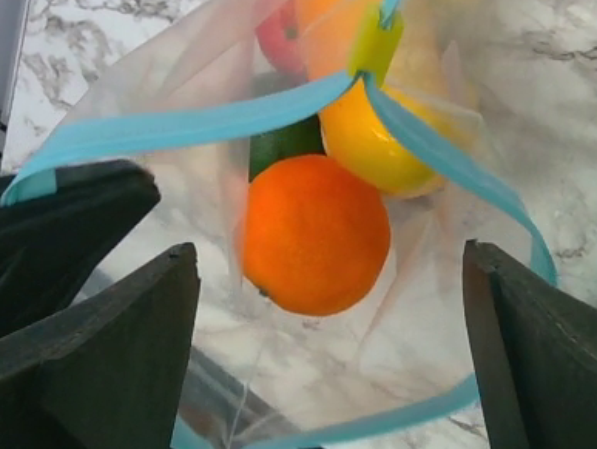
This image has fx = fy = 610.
| est. distance the spot at x=273, y=243 to the spot at x=380, y=381 (cm) | 16 |
| farther object (the spot at x=488, y=239 | the spot at x=326, y=179) | spot at x=488, y=239 |
| the spot at x=380, y=381 distance from lens (cm) | 39 |
